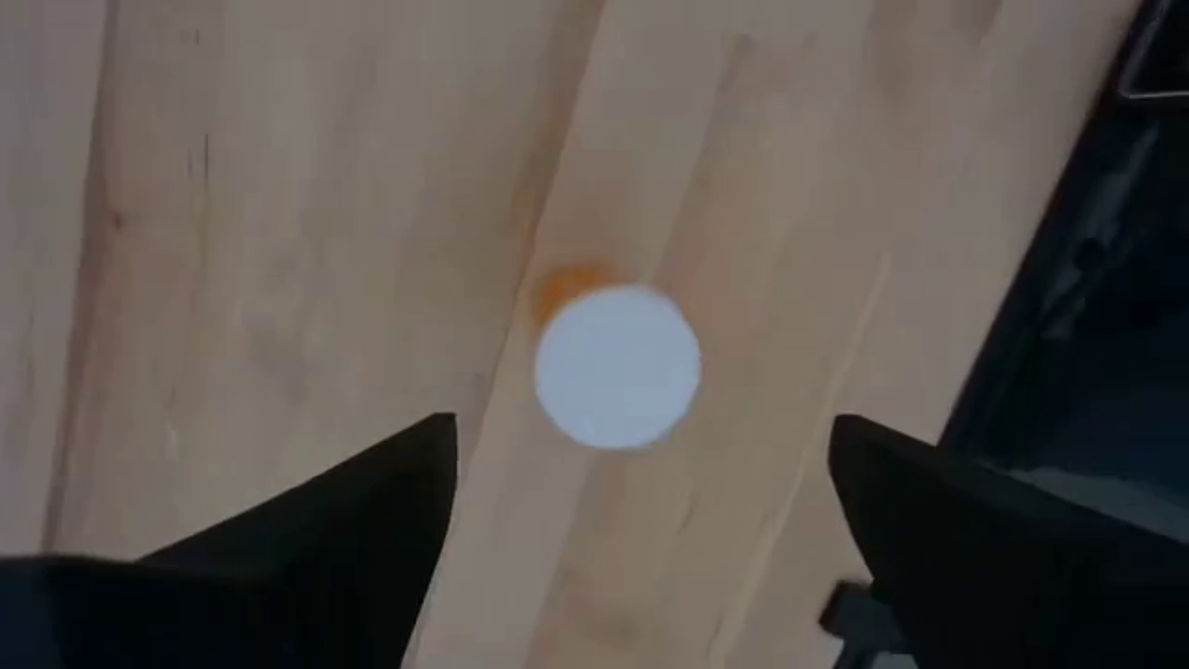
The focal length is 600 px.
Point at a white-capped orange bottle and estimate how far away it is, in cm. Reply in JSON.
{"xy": [617, 365], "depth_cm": 16.5}
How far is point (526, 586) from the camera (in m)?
0.26
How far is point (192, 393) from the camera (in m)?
0.21
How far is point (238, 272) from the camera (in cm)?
20.3
